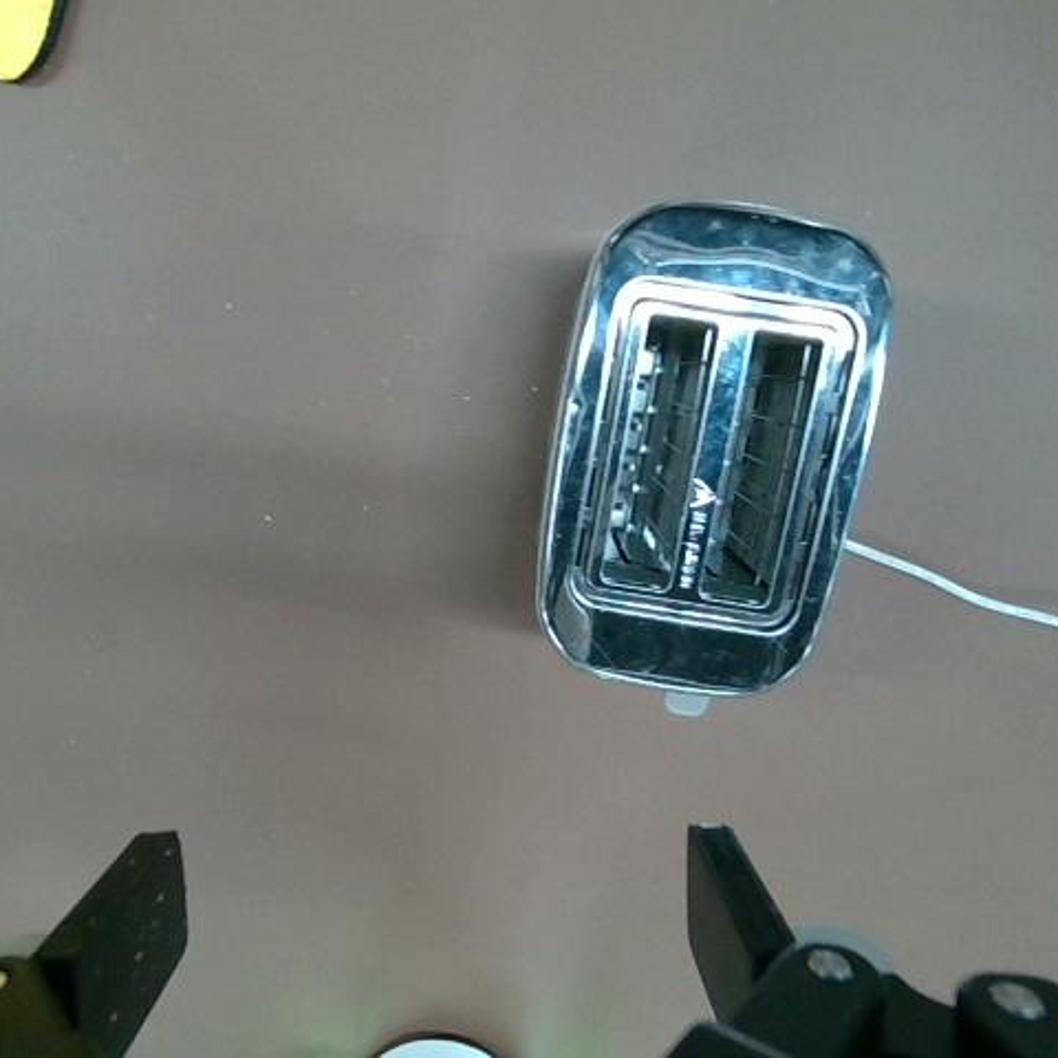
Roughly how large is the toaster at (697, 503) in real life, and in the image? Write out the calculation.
Physical size: about 24.5 cm
Opposite edges: (661, 687), (757, 209)
Apparent size = sqrt((757 - 661)^2 + (687 - 209)^2) = 488 px
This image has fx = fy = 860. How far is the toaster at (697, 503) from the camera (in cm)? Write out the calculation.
Distance from the camera = focal length * physical size / apparent size = 860 * 24.5 / 488 = 43.2 cm
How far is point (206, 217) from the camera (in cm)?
59.5
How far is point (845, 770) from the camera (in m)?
0.65
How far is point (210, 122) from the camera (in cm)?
58.2
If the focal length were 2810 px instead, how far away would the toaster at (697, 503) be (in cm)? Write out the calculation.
Distance from the camera = focal length * physical size / apparent size = 2810 * 24.5 / 488 = 141.1 cm
